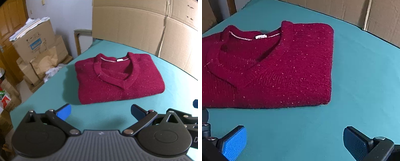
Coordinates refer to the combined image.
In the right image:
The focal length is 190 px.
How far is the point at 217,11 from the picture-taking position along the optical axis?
99.3 cm

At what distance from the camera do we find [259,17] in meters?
0.508

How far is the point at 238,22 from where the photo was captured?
0.497 meters

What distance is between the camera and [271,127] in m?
0.287

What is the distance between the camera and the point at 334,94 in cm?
32.9

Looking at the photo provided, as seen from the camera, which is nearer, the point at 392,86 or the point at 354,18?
the point at 392,86

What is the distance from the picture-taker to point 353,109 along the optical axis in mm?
308

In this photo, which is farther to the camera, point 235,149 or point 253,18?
point 253,18

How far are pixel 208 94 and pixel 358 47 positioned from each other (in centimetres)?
32.6

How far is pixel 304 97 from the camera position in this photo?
0.284m

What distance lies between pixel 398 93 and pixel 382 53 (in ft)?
0.366

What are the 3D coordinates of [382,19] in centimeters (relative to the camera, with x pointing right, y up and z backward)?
(19.7, 14.9, -41.3)

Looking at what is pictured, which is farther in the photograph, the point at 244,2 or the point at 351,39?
the point at 244,2

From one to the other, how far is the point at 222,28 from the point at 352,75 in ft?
1.193

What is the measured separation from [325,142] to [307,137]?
28mm

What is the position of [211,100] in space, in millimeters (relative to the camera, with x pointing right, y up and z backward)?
(-147, -31, -287)

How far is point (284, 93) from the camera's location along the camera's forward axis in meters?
0.283
